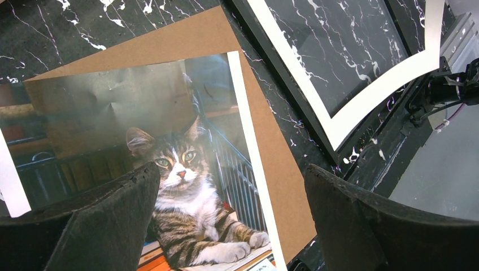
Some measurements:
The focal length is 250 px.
Query: What is the Euclidean distance from the gripper fingertips to the brown backing board located at (x=198, y=36)? A rough figure will do. Say it as you would aloud.
Result: Twenty-four centimetres.
